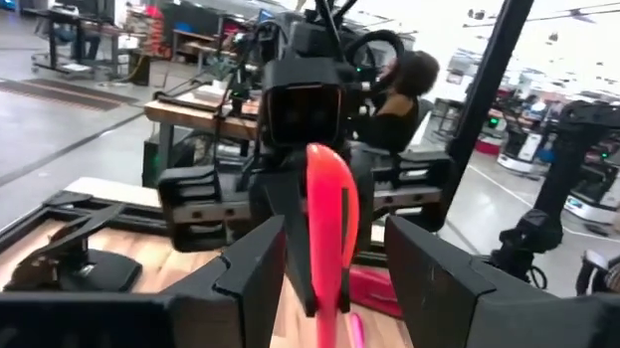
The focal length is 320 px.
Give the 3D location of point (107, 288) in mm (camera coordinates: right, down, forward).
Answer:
(-288, 164, 455)

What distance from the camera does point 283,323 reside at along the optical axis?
48.2cm

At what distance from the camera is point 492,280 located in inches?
2.50

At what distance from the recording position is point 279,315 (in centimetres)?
49.5

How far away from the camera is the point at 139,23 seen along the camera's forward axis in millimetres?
4783

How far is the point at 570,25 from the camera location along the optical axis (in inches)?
162.81

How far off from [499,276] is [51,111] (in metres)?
4.683

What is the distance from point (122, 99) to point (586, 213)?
6.584m

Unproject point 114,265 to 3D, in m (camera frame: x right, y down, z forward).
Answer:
(-0.304, 0.143, 0.498)

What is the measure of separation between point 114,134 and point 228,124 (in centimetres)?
250.4

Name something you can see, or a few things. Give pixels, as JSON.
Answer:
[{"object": "marker", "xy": [328, 228]}]

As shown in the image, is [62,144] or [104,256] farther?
[62,144]

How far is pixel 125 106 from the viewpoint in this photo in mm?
4399

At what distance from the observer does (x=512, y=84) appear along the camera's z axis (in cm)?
472.7

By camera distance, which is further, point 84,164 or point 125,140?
point 125,140

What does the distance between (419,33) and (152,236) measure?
194.24 inches

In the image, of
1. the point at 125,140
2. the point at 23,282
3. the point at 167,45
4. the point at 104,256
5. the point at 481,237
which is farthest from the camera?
the point at 167,45

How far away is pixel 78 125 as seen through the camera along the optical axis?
3.420m
